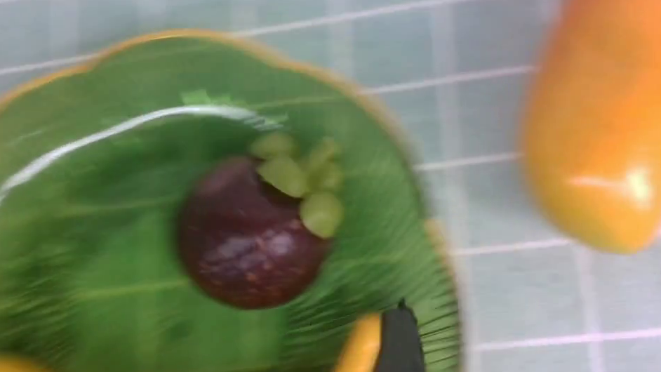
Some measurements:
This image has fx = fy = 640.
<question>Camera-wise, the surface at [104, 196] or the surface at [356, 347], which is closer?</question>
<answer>the surface at [356, 347]</answer>
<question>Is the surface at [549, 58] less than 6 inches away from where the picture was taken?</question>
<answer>no</answer>
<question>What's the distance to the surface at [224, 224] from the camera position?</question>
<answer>9.7 inches</answer>
